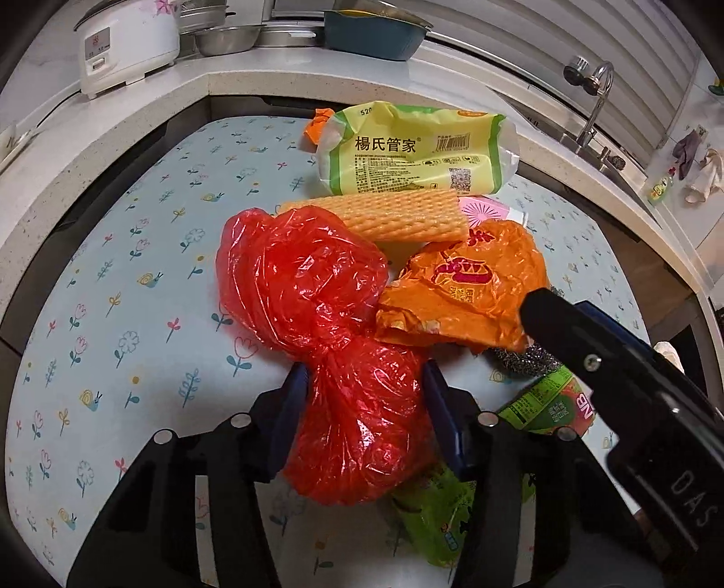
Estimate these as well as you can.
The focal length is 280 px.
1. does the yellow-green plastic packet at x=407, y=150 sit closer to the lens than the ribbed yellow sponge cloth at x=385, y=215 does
Nope.
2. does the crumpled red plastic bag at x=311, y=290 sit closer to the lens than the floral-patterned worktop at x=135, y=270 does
Yep.
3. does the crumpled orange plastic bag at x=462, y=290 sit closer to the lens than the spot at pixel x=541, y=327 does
Nope.
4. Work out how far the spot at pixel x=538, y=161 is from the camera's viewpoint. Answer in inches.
13.3
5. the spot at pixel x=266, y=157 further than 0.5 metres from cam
Nope.
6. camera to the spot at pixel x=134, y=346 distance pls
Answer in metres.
0.130
